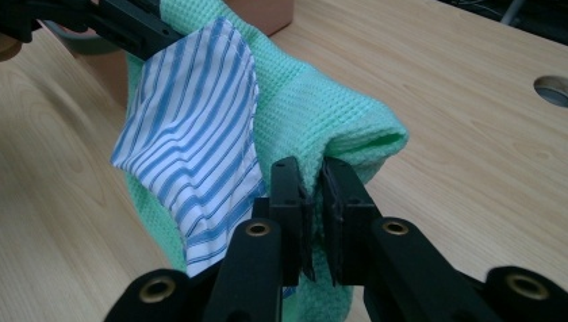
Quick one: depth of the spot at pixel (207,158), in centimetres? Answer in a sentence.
The distance from the camera to the spot at pixel (207,158) is 11.2 centimetres.
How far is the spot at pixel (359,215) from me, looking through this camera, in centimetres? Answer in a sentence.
The estimated depth of the spot at pixel (359,215) from the camera is 7.1 centimetres.
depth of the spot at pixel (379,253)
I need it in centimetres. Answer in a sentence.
The depth of the spot at pixel (379,253) is 6.2 centimetres.
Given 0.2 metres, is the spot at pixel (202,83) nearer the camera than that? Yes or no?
Yes.
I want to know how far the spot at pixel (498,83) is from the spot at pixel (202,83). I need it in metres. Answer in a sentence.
The straight-line distance between the spot at pixel (498,83) and the spot at pixel (202,83) is 0.327 metres.
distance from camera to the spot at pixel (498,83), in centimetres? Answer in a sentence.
Seen from the camera, the spot at pixel (498,83) lies at a depth of 31.2 centimetres.
